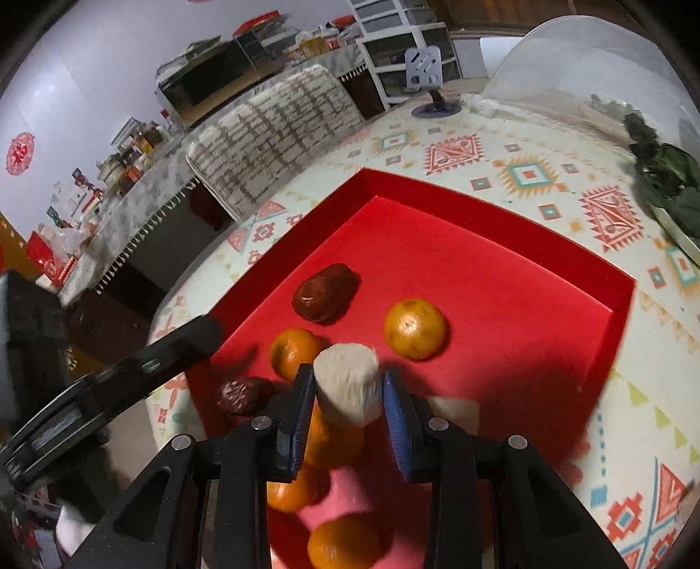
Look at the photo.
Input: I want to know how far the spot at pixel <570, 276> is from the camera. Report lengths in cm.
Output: 12.5
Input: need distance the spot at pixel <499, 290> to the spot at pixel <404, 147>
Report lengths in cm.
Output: 23.1
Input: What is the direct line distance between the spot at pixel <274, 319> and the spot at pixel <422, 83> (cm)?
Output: 37.6
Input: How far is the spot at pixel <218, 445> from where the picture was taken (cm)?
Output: 6.9
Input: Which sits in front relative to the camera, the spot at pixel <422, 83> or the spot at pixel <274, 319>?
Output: spot at pixel <274, 319>
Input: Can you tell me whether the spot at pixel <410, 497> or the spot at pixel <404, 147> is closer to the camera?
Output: spot at pixel <410, 497>
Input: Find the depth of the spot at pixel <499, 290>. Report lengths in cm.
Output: 15.0
